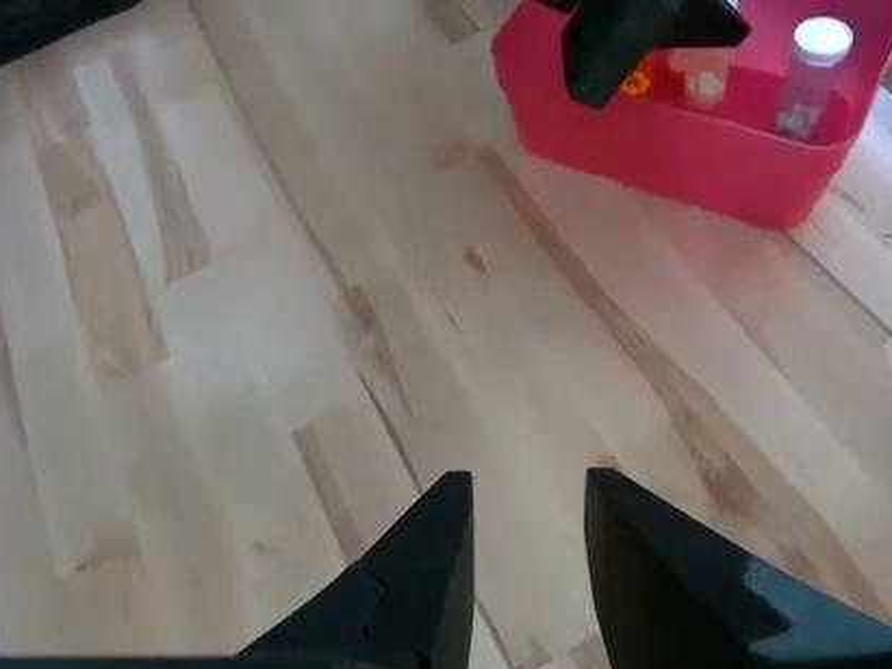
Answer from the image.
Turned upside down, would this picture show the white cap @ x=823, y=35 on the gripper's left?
Yes
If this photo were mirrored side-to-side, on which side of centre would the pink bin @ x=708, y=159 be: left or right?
Left
